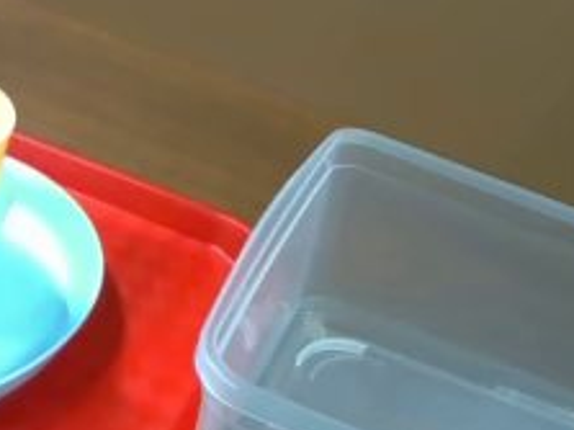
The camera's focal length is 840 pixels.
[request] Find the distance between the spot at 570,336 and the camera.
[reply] 387 millimetres
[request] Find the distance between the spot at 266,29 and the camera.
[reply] 620 millimetres
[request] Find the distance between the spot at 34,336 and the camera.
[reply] 350 millimetres
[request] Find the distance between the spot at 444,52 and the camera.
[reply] 589 millimetres
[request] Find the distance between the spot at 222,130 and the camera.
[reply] 569 millimetres
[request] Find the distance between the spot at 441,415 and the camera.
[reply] 386 millimetres
